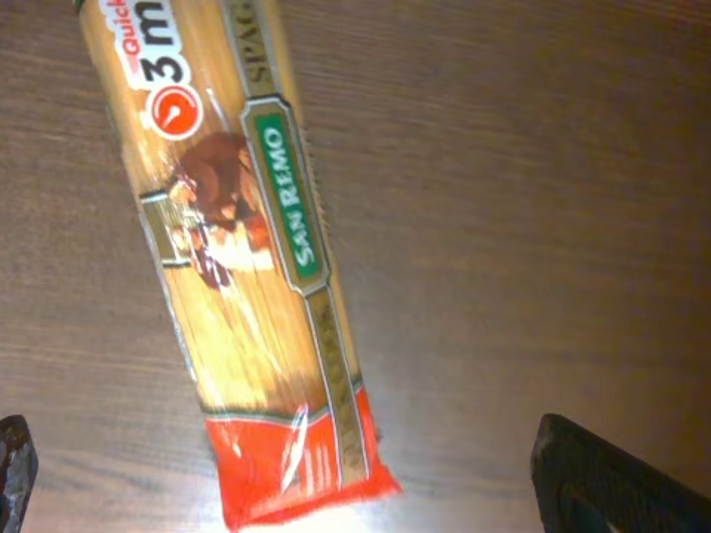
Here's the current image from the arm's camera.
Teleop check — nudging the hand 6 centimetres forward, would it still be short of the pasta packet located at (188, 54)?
Yep
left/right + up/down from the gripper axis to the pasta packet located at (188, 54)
Shift 3.7 centimetres left and 6.9 centimetres up.
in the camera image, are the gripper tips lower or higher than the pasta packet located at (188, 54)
In the camera image, the gripper tips appear lower than the pasta packet located at (188, 54).
